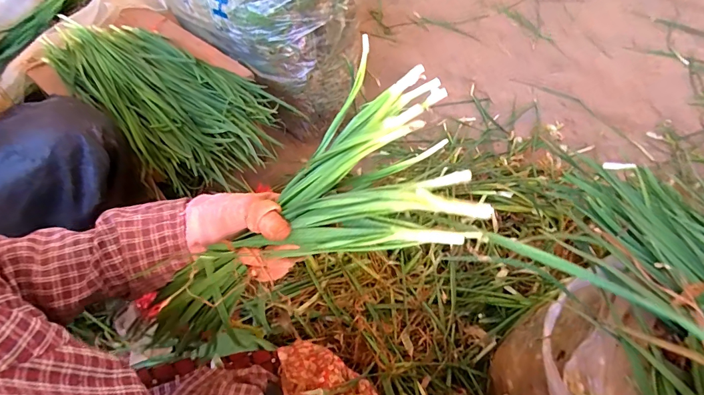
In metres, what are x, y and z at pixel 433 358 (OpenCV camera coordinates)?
(0.138, 0.273, 0.634)

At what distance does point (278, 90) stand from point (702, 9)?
5.519ft

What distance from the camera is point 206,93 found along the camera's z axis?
0.75 metres

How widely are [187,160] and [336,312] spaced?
0.38 m

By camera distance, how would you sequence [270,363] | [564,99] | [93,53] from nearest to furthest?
[270,363]
[93,53]
[564,99]

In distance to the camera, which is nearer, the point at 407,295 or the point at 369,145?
the point at 369,145

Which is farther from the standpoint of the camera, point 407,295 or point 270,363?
point 407,295

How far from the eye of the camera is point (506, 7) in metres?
1.50

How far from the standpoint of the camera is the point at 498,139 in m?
1.06

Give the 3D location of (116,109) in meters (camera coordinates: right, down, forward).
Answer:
(-0.441, -0.165, 0.701)

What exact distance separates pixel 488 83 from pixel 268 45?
73.9 cm

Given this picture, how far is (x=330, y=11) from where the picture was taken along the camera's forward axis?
82.8 centimetres

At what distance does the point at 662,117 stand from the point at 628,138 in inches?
5.74

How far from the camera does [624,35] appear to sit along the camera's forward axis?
4.459 ft

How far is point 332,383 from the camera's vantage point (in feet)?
1.46

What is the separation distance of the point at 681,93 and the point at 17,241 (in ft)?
5.31

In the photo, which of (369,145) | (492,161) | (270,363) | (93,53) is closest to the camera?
(369,145)

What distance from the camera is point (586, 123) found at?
1.13m

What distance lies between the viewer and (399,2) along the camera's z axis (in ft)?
5.02

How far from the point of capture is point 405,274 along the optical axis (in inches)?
29.08

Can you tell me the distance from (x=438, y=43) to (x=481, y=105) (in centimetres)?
34.9

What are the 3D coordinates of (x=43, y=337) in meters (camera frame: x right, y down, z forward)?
(-0.175, 0.079, 0.212)
